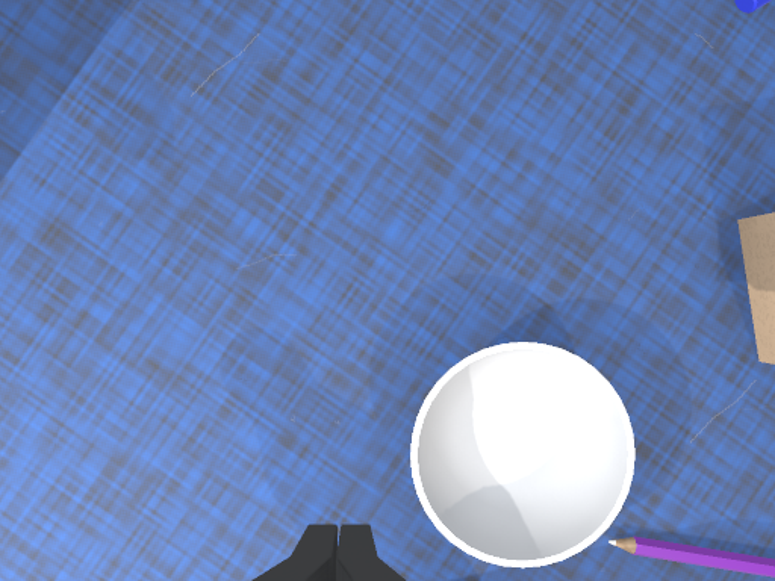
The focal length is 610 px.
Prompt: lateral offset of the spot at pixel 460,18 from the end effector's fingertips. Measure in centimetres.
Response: 5cm right.

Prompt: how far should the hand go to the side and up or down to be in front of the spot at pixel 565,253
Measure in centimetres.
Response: 10cm right and 8cm up.

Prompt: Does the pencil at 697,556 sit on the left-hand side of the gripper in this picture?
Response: No.

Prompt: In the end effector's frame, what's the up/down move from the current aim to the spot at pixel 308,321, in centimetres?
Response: 5cm up.

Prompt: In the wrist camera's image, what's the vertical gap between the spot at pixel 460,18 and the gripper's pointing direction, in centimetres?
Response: 19cm up.

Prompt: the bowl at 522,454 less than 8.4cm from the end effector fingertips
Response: No.

